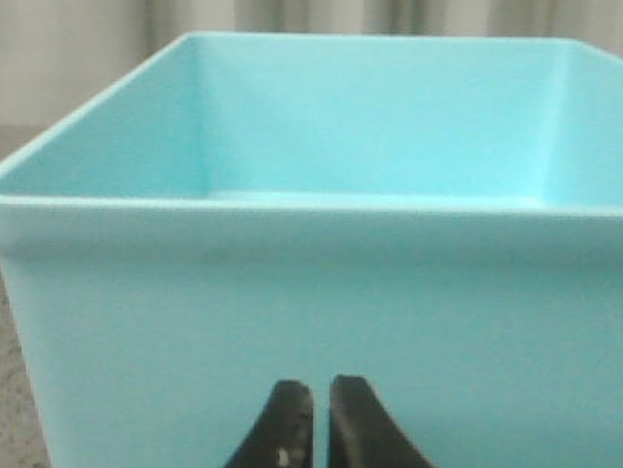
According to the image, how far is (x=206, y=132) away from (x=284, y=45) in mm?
72

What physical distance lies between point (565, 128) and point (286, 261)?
316 mm

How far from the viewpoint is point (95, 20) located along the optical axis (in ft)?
2.090

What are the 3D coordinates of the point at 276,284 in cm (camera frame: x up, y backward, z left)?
(-1.3, -18.6, 0.9)

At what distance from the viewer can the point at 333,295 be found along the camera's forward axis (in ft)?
0.615

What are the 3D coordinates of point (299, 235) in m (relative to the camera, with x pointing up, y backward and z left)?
(0.000, -0.180, 0.003)

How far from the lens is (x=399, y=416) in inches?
8.00

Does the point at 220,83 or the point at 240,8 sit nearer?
the point at 220,83

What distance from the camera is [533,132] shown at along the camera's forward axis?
47.4cm

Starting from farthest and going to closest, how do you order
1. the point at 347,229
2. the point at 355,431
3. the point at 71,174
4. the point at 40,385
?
the point at 71,174, the point at 40,385, the point at 347,229, the point at 355,431

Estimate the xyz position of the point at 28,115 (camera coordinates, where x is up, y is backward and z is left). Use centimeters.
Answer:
(10.3, -67.1, 24.7)

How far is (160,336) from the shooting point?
19.4 cm

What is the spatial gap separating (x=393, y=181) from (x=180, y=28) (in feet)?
0.928

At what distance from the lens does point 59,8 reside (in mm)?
636

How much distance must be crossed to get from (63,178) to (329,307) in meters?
0.105

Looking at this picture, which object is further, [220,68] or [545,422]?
[220,68]

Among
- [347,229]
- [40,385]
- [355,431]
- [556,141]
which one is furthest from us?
[556,141]

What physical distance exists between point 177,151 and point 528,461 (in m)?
0.262

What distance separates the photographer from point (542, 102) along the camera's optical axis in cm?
46.7

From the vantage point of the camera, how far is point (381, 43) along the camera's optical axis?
46.1 centimetres

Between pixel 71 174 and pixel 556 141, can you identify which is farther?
pixel 556 141

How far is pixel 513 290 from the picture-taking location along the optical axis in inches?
7.30

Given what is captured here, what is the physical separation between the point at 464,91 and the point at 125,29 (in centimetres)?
31.8
